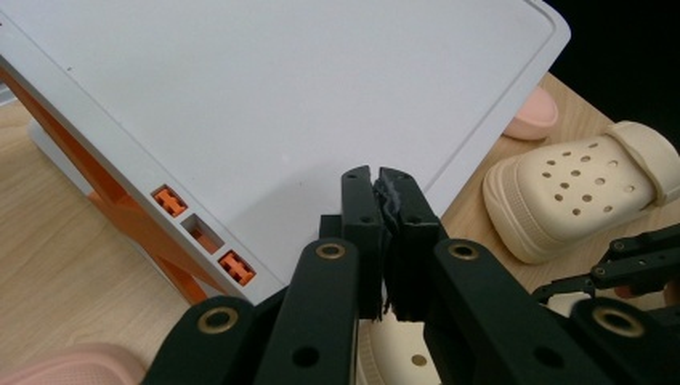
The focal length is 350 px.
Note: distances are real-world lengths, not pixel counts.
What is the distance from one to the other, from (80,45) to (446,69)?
0.462 feet

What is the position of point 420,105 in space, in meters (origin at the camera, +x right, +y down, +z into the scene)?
(0.033, -0.036, 0.143)

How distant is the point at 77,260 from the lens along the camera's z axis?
0.766ft

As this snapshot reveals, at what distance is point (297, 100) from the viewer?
4.98 inches

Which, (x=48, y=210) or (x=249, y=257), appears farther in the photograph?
(x=48, y=210)

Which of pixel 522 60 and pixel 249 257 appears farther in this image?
pixel 522 60

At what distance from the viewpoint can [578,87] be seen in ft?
1.880

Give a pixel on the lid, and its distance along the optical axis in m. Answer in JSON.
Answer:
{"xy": [279, 97], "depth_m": 0.125}

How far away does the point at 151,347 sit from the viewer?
0.729 feet

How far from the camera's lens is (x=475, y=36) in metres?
0.178

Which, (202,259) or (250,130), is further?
(250,130)

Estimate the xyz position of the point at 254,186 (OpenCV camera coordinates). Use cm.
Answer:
(-2.6, -0.2, 10.6)

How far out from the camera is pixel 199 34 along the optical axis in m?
0.128

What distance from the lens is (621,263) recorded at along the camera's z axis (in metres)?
0.224

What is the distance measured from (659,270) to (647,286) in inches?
0.68

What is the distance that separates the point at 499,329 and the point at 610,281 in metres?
0.234

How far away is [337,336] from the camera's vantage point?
0.171ft
